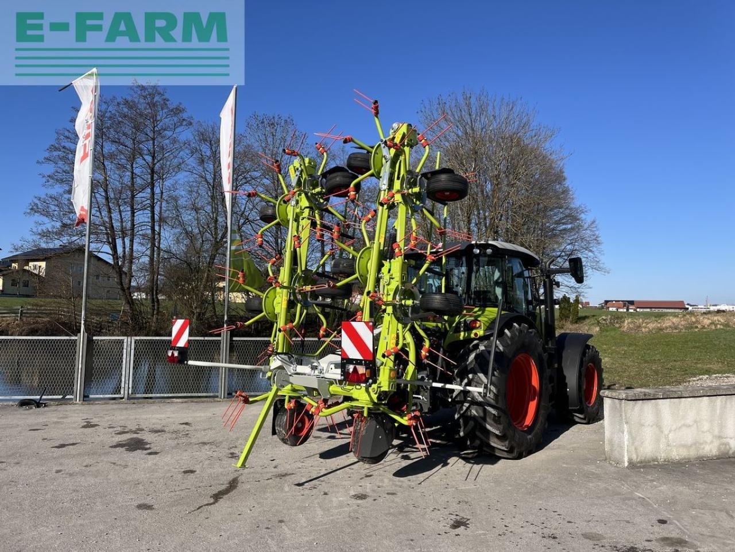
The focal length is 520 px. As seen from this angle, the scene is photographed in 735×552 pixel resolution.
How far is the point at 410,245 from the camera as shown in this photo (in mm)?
4832

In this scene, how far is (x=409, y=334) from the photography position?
4844 millimetres

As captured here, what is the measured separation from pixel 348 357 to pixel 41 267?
20.7 m

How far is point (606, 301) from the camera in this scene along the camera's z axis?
226 feet

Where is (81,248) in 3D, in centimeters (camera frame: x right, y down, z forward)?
(-1101, -107, 2002)

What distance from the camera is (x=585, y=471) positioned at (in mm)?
5180

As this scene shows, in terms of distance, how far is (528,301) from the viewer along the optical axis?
7.16m

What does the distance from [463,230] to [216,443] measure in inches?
705

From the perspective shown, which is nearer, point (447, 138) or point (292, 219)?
point (292, 219)

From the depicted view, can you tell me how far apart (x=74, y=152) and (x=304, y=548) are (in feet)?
69.4

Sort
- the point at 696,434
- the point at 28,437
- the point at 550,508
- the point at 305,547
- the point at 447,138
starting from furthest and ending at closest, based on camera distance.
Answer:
the point at 447,138 → the point at 28,437 → the point at 696,434 → the point at 550,508 → the point at 305,547

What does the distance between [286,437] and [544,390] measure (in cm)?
306

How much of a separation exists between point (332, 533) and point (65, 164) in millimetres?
20878

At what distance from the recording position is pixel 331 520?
156 inches

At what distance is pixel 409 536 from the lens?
3693 millimetres

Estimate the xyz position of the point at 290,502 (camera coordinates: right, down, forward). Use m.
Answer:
(-0.64, 1.88, 4.32)

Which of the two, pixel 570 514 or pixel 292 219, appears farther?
pixel 292 219

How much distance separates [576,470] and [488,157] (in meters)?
18.9

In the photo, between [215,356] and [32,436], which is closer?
[32,436]

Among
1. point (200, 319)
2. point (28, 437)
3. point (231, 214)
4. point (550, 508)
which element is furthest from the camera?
point (200, 319)

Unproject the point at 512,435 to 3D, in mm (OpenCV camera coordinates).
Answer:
(1490, 1638, 5336)

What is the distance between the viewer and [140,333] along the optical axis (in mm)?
18141

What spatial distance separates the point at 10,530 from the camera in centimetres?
373
